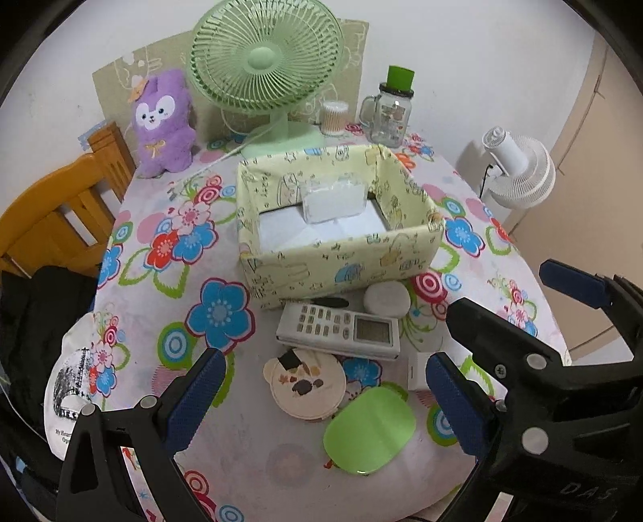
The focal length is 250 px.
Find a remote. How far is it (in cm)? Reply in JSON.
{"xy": [322, 329], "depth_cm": 23.2}
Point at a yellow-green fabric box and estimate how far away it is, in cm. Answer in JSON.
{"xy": [269, 182], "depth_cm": 28.6}
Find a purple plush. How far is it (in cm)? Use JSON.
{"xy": [161, 109], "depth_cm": 29.7}
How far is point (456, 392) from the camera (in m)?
0.076
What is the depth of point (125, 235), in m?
0.312
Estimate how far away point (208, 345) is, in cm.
24.1
